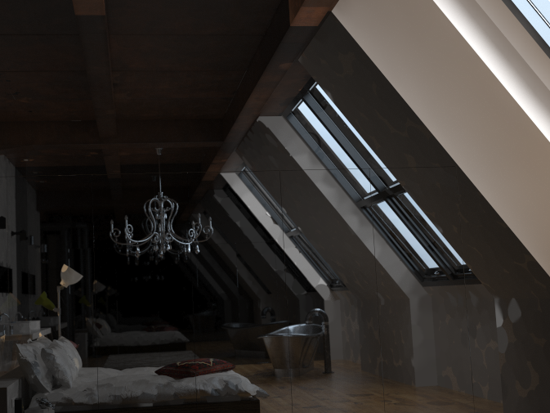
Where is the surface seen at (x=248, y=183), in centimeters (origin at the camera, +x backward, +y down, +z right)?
(-515, -16, -19)

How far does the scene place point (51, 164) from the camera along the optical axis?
4893 millimetres

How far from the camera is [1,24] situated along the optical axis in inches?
195

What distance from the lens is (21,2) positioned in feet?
16.4

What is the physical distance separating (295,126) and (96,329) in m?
2.00

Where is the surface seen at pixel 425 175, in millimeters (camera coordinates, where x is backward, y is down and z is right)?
(-5409, -225, 1095)

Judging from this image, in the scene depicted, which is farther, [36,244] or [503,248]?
[503,248]

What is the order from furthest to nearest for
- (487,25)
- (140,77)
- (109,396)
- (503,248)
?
(503,248) → (140,77) → (109,396) → (487,25)

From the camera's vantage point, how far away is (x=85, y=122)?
16.3ft

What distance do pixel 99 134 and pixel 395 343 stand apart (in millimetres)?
2554

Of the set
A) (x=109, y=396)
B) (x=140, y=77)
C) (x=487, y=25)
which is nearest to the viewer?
(x=487, y=25)

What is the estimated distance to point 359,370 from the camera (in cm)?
513

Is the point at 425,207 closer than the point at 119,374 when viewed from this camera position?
No

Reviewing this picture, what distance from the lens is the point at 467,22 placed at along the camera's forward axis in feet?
14.5

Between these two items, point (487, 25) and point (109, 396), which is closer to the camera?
point (487, 25)

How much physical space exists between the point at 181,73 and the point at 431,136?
1.89 meters

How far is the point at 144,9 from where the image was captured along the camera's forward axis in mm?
5161

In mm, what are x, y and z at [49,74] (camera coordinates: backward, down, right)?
(-4970, -922, -1569)

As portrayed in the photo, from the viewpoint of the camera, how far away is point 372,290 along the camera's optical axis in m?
5.22

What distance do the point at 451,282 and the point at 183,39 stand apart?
8.55 ft

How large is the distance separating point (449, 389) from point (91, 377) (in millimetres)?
2526

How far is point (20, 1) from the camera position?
16.4 ft

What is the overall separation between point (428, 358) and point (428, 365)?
0.05m
